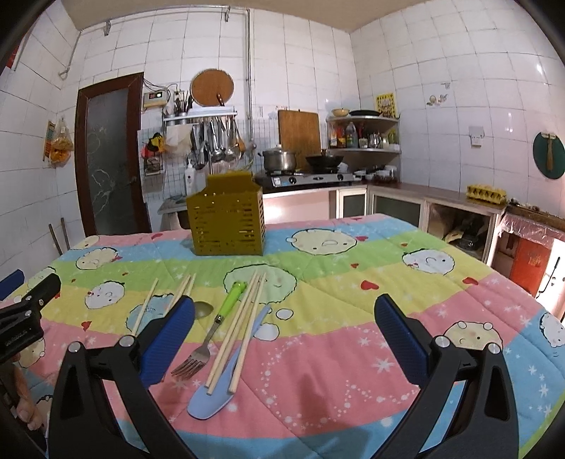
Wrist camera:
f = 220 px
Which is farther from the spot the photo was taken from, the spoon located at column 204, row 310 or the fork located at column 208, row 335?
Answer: It's the spoon.
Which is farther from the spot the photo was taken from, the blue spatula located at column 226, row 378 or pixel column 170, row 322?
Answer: It's the blue spatula located at column 226, row 378.
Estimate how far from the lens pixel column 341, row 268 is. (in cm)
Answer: It's about 34.5 cm away.
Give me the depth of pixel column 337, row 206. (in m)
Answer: About 1.581 m from the camera.
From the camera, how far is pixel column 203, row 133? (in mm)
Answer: Roughly 1490 mm from the viewpoint.
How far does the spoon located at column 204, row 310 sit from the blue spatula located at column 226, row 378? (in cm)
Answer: roughly 12.1 cm
